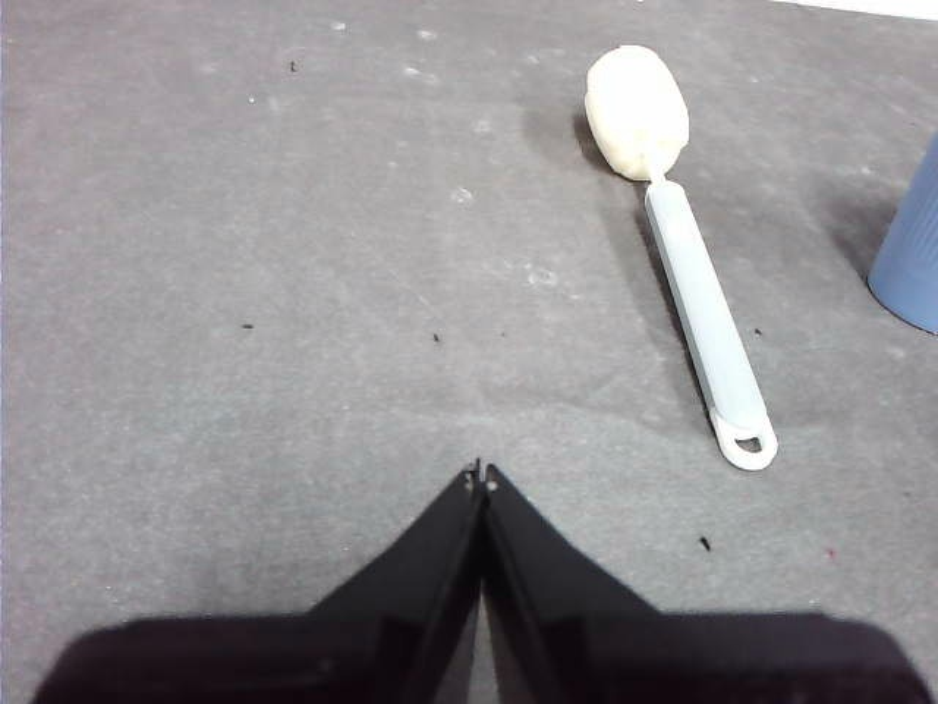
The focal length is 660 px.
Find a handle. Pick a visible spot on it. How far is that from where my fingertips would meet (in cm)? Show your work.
Where the fingertips would meet: at (480, 487), depth ≈ 13.3 cm
Handle: at (721, 363), depth ≈ 26.3 cm
Ahead = object depth - fingertip depth = 26.3 - 13.3 = 13.0 cm
Right of the fingertips ≈ 9.5 cm
Down from the fingertips ≈ -2.3 cm
Distance = sqrt(ahead^2 + right^2 + down^2) = sqrt(13.0^2 + 9.5^2 + (-2.3)^2) = 16.3 cm
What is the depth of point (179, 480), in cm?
20.8
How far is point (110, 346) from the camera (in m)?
0.243
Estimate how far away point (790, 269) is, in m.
0.344
